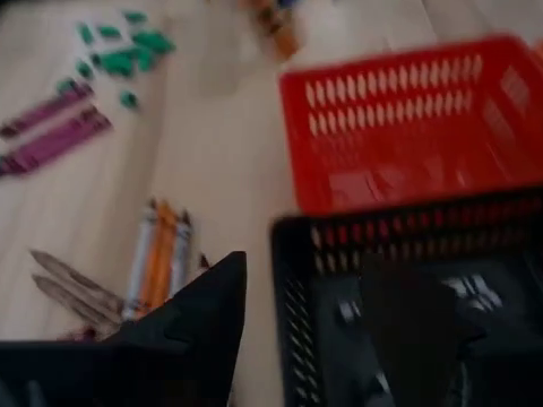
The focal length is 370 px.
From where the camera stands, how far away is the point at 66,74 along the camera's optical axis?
0.390m

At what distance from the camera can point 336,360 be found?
0.189 m

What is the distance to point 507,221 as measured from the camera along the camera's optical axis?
0.186 metres

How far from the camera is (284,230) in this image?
179 millimetres

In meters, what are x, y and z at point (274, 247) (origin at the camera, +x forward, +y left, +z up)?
(0.172, -0.001, -0.020)

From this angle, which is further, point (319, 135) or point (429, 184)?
point (319, 135)

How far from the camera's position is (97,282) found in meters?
0.240

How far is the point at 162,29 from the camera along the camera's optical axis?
410 millimetres

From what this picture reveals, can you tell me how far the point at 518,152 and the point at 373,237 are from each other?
0.117 m

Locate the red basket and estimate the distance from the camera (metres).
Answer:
(444, 124), 0.264 metres

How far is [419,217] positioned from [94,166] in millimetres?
253

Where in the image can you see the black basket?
(455, 282)

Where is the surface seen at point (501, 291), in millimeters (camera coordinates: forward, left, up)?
(194, -125, -47)

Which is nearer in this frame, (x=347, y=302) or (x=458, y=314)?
(x=458, y=314)

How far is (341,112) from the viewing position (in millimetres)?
262

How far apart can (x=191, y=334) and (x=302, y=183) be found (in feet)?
0.446

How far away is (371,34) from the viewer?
345 millimetres

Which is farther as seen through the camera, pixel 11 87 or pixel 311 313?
pixel 11 87

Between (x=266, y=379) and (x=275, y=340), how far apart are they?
2.0 cm
